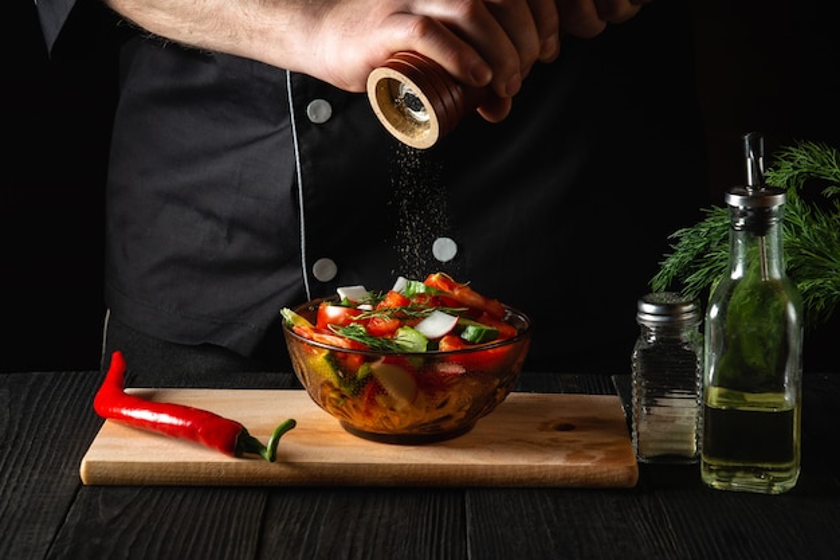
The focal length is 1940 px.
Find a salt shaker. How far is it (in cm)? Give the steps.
Location: (667, 379)
Opposite edges: (666, 462), (668, 292)
Size in pixels = sqrt((668 - 666)**2 + (462 - 292)**2) = 170 px
Actual size ~ 10.9 cm
Depth = focal length * actual size / size in pixels = 1940 * 10.9 / 170 = 124.4 cm
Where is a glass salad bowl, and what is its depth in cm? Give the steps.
Location: (407, 368)
Opposite edges: (291, 360), (519, 371)
Size in pixels = sqrt((519 - 291)**2 + (371 - 360)**2) = 228 px
Actual size ~ 14.5 cm
Depth = focal length * actual size / size in pixels = 1940 * 14.5 / 228 = 123.4 cm
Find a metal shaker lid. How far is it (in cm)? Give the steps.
Location: (667, 309)
Opposite edges: (638, 308), (699, 310)
Size in pixels = sqrt((699 - 638)**2 + (310 - 308)**2) = 61 px
Actual size ~ 3.9 cm
Depth = focal length * actual size / size in pixels = 1940 * 3.9 / 61 = 124.0 cm
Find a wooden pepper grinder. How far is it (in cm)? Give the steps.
Location: (419, 98)
Opposite edges: (368, 82), (464, 113)
Size in pixels = sqrt((464 - 368)**2 + (113 - 82)**2) = 101 px
Actual size ~ 6.6 cm
Depth = focal length * actual size / size in pixels = 1940 * 6.6 / 101 = 126.8 cm
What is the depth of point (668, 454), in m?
1.25
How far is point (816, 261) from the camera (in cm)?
128.6
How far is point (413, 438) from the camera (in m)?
1.25
